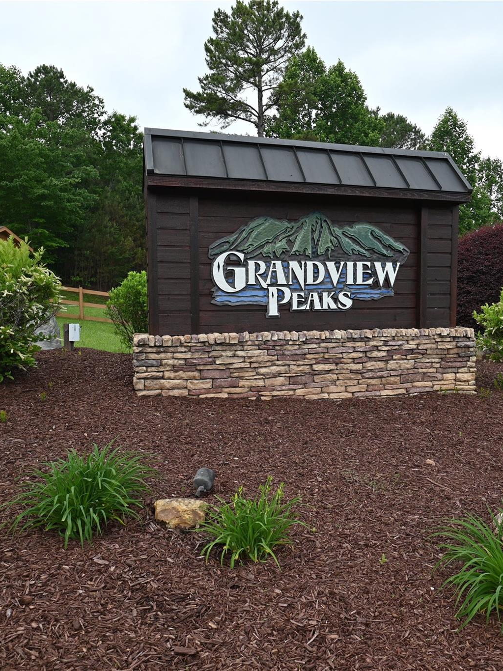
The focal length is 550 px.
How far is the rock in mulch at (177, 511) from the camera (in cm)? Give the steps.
Edge pixels: (154, 513), (205, 513)
True span: about 27.9 cm
Span in the image = 205 - 154 = 51 px
Distance from the camera = focal length * true span / span in the image = 550 * 27.9 / 51 = 300.9 cm
